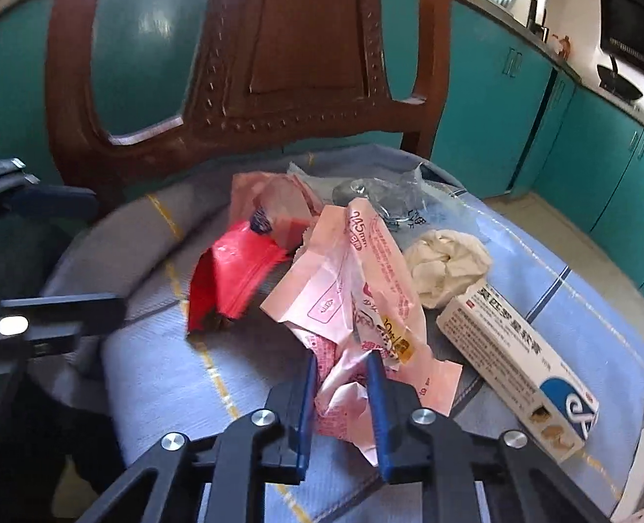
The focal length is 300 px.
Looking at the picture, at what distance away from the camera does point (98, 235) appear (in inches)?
6.99

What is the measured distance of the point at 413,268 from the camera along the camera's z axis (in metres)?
0.184

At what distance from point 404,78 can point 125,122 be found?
56.4 centimetres

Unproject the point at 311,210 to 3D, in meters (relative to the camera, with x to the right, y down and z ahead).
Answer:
(-0.008, -0.036, 0.214)

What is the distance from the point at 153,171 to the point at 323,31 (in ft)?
0.601

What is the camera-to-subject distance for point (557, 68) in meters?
0.759

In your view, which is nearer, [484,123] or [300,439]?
[300,439]

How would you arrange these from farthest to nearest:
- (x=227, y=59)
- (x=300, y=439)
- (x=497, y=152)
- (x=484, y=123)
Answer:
(x=497, y=152) → (x=484, y=123) → (x=227, y=59) → (x=300, y=439)

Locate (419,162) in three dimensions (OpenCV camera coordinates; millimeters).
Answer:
(117, -123, 345)

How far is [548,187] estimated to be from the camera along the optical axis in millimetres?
1253

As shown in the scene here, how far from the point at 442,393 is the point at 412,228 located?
0.105 metres

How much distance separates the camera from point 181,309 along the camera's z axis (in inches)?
7.33

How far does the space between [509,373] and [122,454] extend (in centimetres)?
22.5

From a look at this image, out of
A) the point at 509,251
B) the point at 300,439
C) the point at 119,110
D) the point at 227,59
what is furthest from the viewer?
the point at 119,110

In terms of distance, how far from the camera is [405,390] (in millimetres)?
89

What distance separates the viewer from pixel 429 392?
12.4cm

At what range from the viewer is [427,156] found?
368 mm

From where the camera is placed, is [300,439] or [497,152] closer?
[300,439]

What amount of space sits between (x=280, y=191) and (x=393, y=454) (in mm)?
176

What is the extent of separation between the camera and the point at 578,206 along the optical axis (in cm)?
112.2

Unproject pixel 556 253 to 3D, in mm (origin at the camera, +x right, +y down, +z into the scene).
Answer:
(1007, -55, 1018)

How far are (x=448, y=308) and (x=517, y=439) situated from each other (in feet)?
0.381

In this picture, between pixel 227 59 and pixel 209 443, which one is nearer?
pixel 209 443
